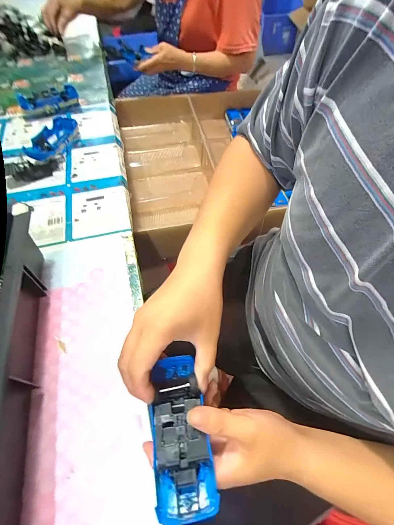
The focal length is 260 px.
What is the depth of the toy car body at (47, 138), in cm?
57.8
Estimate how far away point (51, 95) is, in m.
0.654
